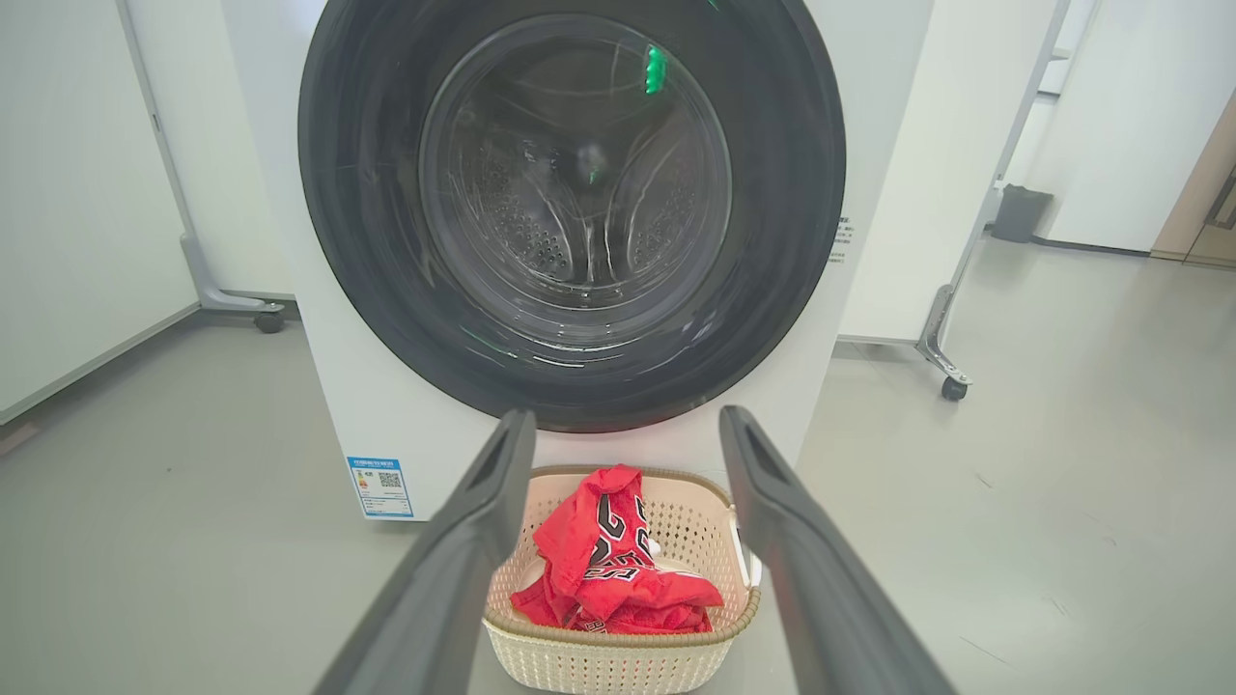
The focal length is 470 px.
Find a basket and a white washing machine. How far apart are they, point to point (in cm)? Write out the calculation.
Basket: pixel (560, 659), depth ≈ 39.4 cm
White washing machine: pixel (573, 172), depth ≈ 45.7 cm
Gap across the image ≈ 43.8 cm
Depth gap = 45.7 - 39.4 = 6.3 cm
Distance = sqrt(gap across the image^2 + depth gap^2) = sqrt(43.8^2 + 6.3^2) = 44.3 cm
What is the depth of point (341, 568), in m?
0.56
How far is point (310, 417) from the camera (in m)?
0.80
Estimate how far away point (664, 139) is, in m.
0.43
